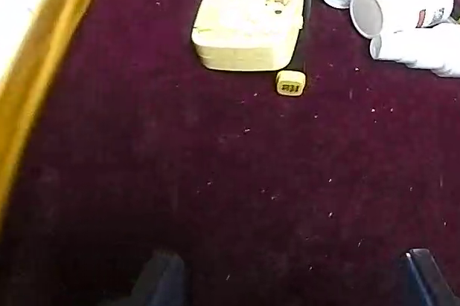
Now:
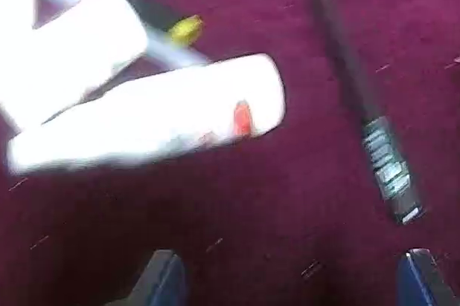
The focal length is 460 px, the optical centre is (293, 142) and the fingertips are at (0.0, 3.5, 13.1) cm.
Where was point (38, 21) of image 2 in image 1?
out of view
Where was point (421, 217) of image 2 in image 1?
out of view
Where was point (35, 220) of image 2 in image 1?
[373, 93]
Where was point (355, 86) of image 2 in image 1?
out of view
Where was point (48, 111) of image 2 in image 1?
[395, 28]
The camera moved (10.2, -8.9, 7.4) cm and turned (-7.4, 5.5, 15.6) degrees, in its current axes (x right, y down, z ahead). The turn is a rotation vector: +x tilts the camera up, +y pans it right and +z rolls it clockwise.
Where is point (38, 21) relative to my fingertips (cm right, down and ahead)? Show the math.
Match in image 1: out of view, so can't triangulate
Estimated depth ≈ 18.2 cm
Right of the camera ≈ -11.6 cm
Down from the camera ≈ -5.5 cm
From the fingertips = (right, down, depth) - fingertips = (-11.6, -5.5, 18.2) - (0.0, 3.5, 13.1) = (-11.6, -9.0, 5.1) cm
If I closed now, would that point be between the fingertips? no
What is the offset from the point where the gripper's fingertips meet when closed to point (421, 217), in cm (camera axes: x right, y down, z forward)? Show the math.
Match in image 1: out of view, so can't triangulate
Estimated depth ≈ 18.7 cm
Right of the camera ≈ 5.4 cm
Down from the camera ≈ 3.2 cm
From the fingertips = (right, down, depth) - fingertips = (5.4, 3.2, 18.7) - (0.0, 3.5, 13.1) = (5.4, -0.3, 5.6) cm
If I closed now, would that point be between the fingertips? no
